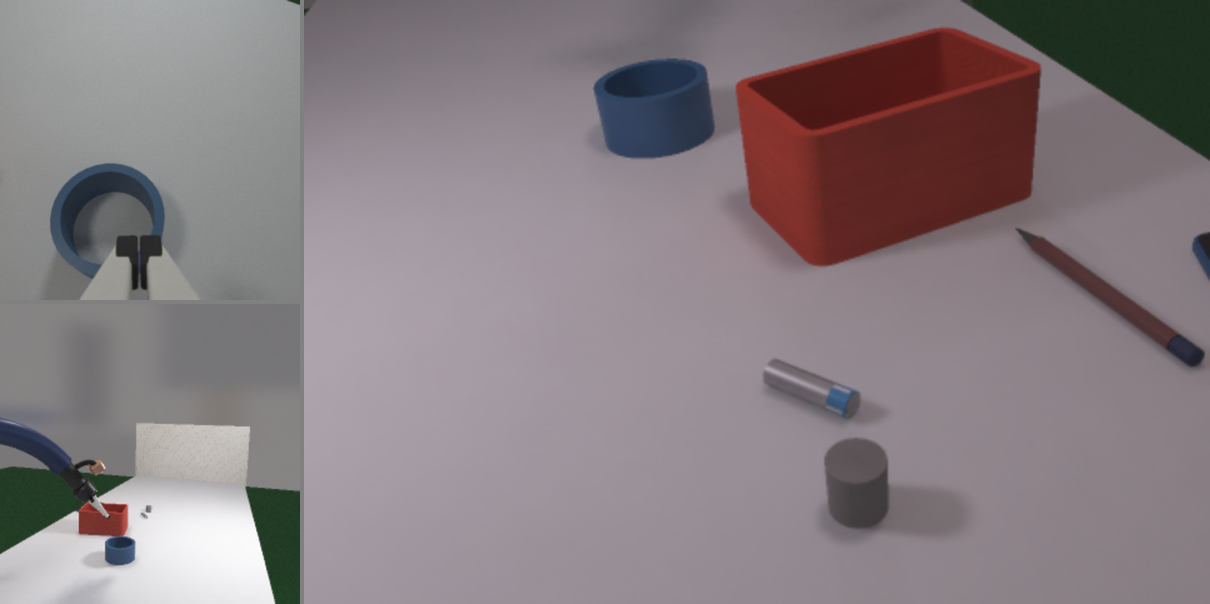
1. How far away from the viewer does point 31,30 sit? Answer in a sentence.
In camera coordinates, point 31,30 has a depth of 41.7 cm.
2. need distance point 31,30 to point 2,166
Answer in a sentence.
From point 31,30 to point 2,166 it is 22.5 cm.
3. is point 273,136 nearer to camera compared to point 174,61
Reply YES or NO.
YES.
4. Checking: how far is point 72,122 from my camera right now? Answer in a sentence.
Point 72,122 lies at roughly 33.4 cm from the camera.
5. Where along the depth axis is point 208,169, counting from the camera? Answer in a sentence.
Point 208,169 lies at roughly 30.6 cm from the camera.
